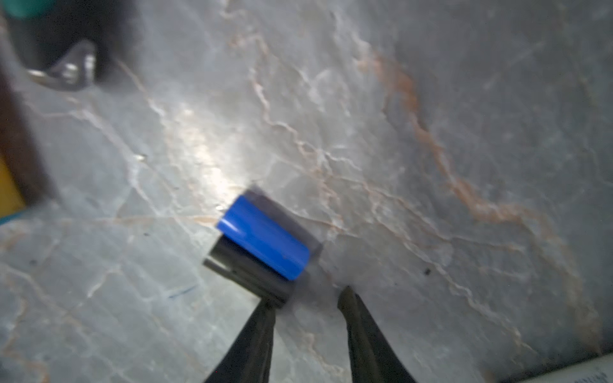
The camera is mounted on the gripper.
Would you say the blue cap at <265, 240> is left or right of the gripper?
Left!
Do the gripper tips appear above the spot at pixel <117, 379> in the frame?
Yes.
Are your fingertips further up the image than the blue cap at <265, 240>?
No.
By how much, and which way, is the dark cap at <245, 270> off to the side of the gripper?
About 1 in to the left.
